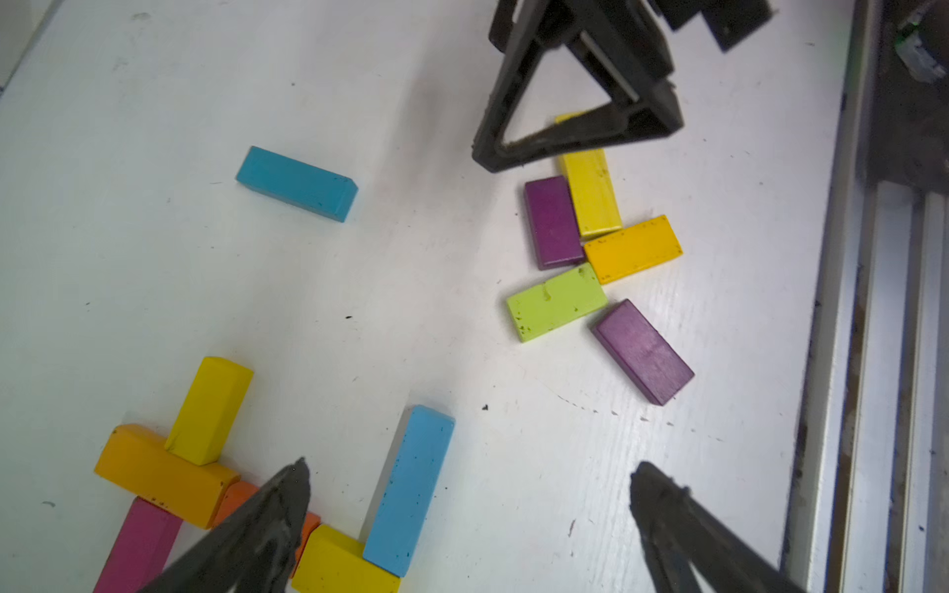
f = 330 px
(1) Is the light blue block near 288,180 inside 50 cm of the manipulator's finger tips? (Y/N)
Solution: Y.
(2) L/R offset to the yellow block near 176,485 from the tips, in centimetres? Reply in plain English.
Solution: Taken left-right from the claw, the yellow block near 176,485 is located 18.9 cm left.
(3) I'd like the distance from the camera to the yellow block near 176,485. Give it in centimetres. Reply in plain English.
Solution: The estimated depth of the yellow block near 176,485 from the camera is 21.4 cm.
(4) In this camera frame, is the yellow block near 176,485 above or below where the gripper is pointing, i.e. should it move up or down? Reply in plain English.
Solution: To point straight at the yellow block near 176,485, the robot's hand shifts in its camera picture down.
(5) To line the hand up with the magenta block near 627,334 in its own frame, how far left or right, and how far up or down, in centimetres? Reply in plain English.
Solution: In the gripper's own frame, pointing the fingers straight at the magenta block near 627,334 calls for a shift of 10.2 cm right and 3.1 cm down.
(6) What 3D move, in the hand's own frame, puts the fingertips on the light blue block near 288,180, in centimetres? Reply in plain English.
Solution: The hand-frame displacement from the fingertips to the light blue block near 288,180 is 13.7 cm left, 4.5 cm up and 19.9 cm forward.
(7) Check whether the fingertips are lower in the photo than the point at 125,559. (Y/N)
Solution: N.
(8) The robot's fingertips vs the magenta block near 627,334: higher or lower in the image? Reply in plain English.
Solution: In the image, the robot's fingertips appear lower than the magenta block near 627,334.
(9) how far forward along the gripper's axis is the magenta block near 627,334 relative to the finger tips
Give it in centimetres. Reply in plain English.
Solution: Moving straight along its axis, the tool tip reaches the level of the magenta block near 627,334 after 11.7 cm.
